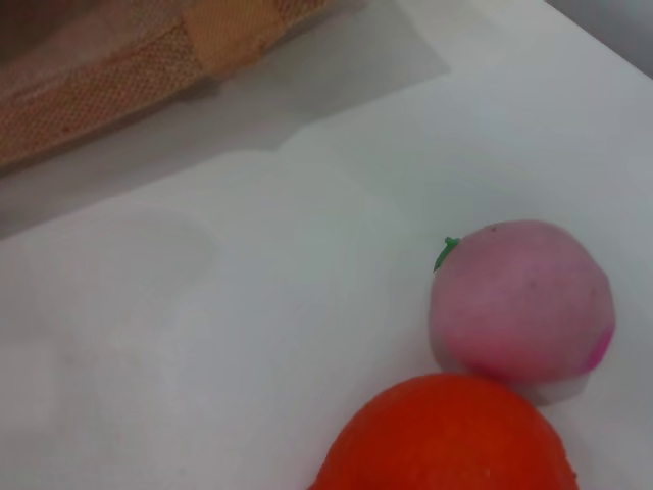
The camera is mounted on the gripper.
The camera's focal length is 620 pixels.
the spot at pixel (206, 383) distance from lens: 23.3 centimetres
depth at the spot at pixel (94, 23): 27.1 centimetres
the spot at pixel (129, 391) camera distance: 22.8 centimetres
the spot at pixel (200, 30) z distance from camera: 24.9 centimetres
the spot at pixel (630, 131) depth: 31.9 centimetres
the spot at pixel (241, 60) observed depth: 25.5 centimetres
